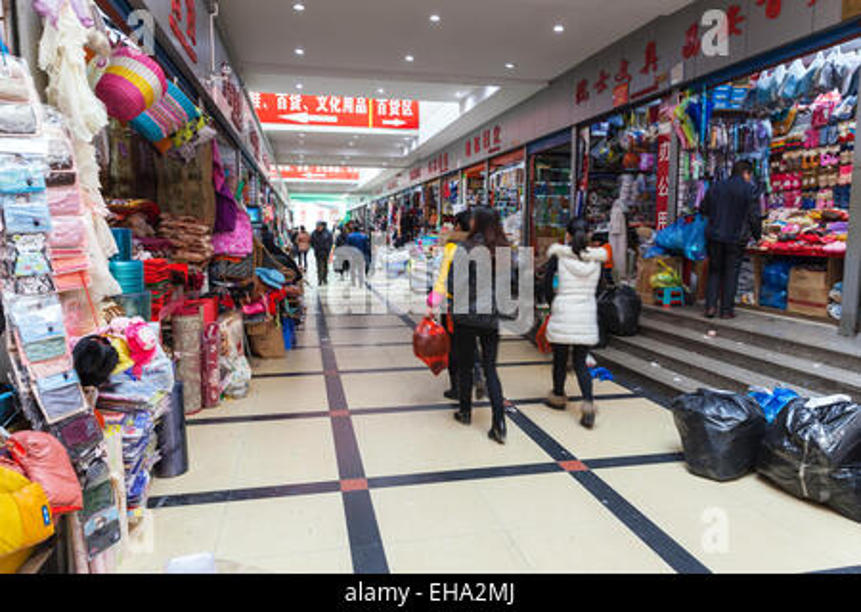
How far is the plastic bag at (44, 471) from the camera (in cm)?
167.4
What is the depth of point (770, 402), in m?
3.258
